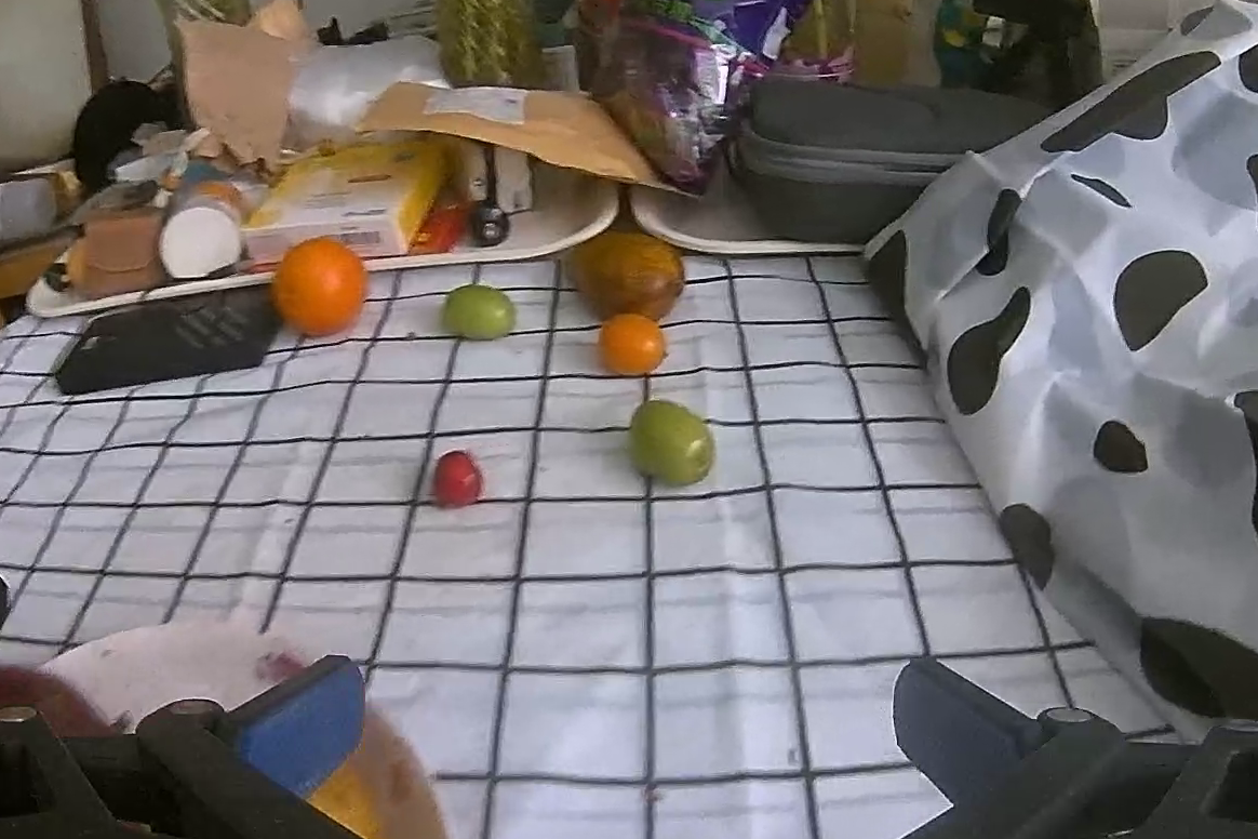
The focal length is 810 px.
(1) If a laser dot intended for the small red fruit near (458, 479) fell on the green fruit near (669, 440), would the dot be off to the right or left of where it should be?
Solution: Right
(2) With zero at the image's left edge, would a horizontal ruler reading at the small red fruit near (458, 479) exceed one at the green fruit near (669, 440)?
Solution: No
